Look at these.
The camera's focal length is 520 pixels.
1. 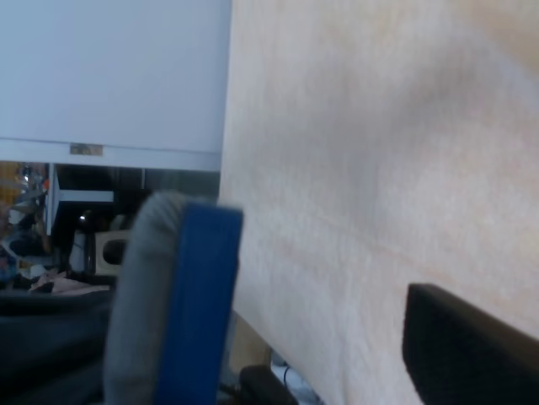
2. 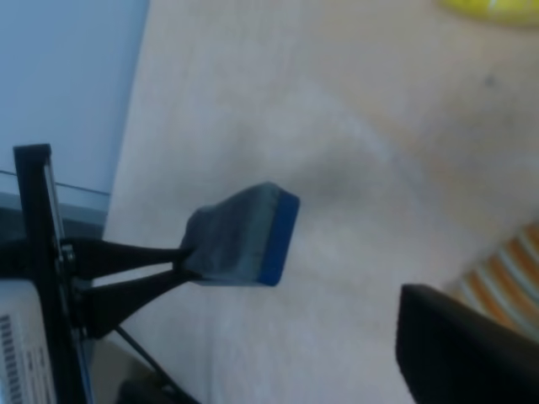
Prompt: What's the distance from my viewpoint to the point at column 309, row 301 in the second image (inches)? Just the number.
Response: 19.9

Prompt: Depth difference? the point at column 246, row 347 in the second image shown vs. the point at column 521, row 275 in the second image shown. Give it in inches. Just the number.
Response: 8.8

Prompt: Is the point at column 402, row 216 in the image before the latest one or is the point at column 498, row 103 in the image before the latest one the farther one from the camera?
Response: point at column 402, row 216 in the image before the latest one

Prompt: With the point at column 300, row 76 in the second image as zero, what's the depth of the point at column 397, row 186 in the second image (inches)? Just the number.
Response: -4.8

